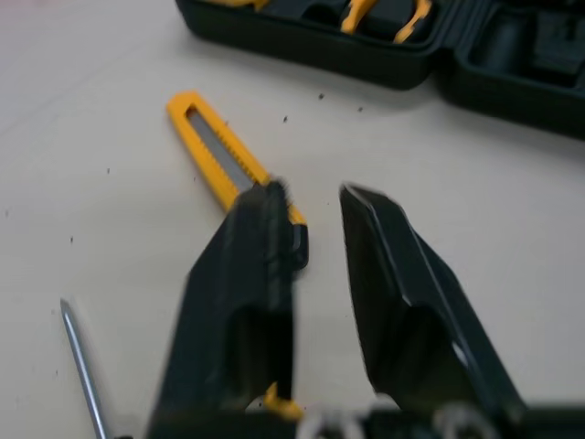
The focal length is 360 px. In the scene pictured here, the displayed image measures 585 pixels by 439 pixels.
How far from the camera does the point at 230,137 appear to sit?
0.757 ft

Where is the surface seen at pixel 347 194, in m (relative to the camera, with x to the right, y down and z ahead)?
(0.013, -0.006, 0.085)

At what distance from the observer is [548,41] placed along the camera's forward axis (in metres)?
0.225

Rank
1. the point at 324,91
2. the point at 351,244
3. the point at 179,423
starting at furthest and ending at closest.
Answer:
the point at 324,91 > the point at 351,244 > the point at 179,423

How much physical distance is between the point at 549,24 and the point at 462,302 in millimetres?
268

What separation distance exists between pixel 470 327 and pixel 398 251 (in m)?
0.017

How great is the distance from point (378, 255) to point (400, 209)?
0.014m

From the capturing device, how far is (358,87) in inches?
9.61

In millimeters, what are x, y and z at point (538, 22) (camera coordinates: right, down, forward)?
(167, -132, 238)

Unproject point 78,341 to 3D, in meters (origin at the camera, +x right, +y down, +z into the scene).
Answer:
(-0.111, 0.064, 0.183)

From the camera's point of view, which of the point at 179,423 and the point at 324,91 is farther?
the point at 324,91

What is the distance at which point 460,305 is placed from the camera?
0.198 ft

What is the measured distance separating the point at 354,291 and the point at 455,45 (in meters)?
0.217

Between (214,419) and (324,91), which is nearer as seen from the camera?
(214,419)

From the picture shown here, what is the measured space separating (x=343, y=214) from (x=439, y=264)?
3.0cm

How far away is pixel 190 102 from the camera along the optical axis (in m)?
0.256

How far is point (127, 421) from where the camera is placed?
15.7 centimetres

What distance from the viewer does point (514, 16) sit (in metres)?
0.245

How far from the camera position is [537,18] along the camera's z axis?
0.241 m

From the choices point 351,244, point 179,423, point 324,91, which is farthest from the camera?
point 324,91

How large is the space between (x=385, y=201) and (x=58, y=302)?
0.202 meters

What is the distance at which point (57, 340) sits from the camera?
185mm
